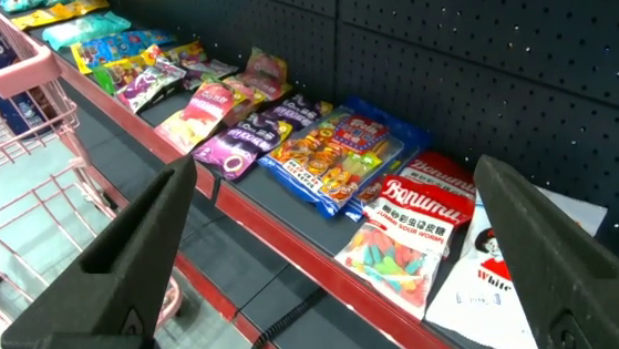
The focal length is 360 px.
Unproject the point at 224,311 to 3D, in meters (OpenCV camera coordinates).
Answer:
(-0.205, 0.331, 0.874)

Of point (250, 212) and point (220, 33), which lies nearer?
point (250, 212)

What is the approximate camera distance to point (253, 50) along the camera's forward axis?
2.743ft

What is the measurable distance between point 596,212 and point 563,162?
0.262 feet

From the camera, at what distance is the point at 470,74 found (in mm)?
536

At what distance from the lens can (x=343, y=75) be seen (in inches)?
27.40

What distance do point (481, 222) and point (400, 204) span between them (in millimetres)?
102

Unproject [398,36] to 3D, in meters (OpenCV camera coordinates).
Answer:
(0.139, -0.217, 0.578)

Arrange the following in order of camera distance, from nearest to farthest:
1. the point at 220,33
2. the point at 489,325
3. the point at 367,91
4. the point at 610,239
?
the point at 489,325, the point at 610,239, the point at 367,91, the point at 220,33

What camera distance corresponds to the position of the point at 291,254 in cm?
51.7

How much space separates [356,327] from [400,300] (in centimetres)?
42.6

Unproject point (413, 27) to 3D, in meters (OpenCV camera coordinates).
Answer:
(0.157, -0.221, 0.554)

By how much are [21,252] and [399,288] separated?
1093 millimetres

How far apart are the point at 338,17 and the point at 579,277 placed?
0.629 metres

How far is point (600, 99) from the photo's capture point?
17.66 inches

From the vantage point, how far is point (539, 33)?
1.487 feet

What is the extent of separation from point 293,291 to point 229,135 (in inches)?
17.02

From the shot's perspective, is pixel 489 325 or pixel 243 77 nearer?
pixel 489 325

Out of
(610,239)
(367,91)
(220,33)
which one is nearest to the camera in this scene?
(610,239)

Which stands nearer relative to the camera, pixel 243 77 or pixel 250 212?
pixel 250 212

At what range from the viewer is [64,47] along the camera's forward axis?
3.047 feet

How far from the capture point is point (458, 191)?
533mm

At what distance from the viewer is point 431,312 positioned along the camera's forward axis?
1.385 feet
